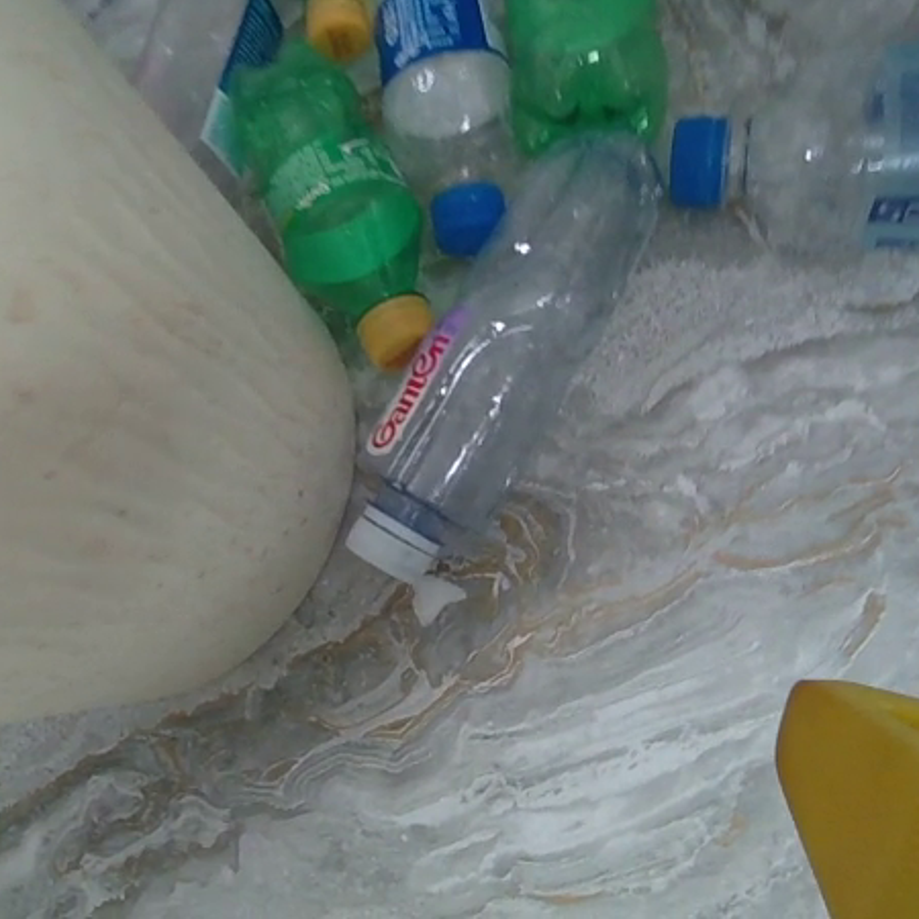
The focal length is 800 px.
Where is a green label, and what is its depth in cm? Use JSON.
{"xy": [319, 168], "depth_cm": 32.1}
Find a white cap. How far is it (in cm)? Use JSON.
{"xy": [378, 540], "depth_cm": 28.9}
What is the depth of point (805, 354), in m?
0.292
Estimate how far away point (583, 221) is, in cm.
28.8
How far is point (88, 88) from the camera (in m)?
0.188
